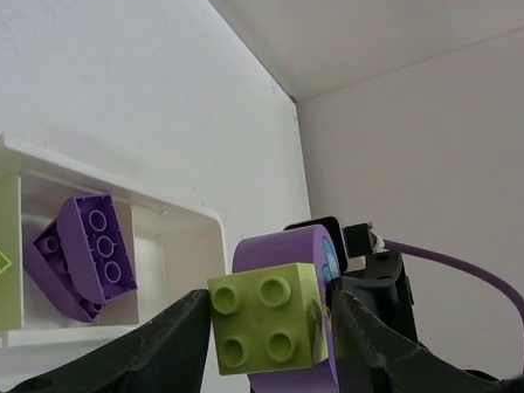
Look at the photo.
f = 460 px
Seen from the camera, the purple brick located at (94, 246) lies at a depth of 27 cm.
Along its longest axis, the purple brick located at (94, 246) measures 6 cm.
The yellow-green lego located at (267, 324) has a width of 3 cm.
To grasp the purple brick located at (94, 246), the gripper must open about 3 cm.
The distance from the camera to the yellow-green lego located at (267, 324) is 14 cm.
